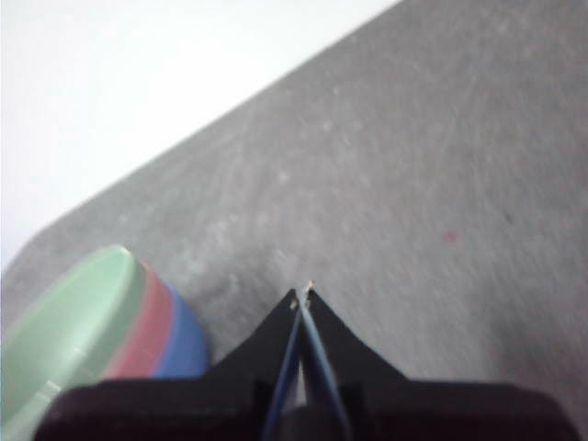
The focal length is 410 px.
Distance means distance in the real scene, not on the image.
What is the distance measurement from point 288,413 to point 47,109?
925 millimetres

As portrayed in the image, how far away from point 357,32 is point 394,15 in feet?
0.219

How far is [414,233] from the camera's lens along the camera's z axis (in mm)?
308

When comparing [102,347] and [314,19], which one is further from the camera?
[314,19]

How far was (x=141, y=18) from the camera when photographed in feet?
2.315

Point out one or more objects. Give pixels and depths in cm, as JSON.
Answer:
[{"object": "green bowl", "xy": [60, 332], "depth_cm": 34.3}]

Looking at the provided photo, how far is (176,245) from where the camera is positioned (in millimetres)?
524

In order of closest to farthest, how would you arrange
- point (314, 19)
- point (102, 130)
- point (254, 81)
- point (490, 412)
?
1. point (490, 412)
2. point (314, 19)
3. point (254, 81)
4. point (102, 130)

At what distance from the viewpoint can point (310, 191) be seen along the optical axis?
0.431 m

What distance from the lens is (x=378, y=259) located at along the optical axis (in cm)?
31.2

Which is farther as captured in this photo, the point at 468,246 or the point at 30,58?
the point at 30,58

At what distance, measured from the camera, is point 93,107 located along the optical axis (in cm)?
81.4

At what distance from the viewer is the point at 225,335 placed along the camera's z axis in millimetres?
351

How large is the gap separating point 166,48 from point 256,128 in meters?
0.248

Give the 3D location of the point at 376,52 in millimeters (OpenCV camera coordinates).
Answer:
(105, -235, 586)

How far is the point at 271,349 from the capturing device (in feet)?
0.296

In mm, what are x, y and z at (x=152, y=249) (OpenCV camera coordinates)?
(-199, 41, 556)

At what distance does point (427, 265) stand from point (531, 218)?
7.0 centimetres
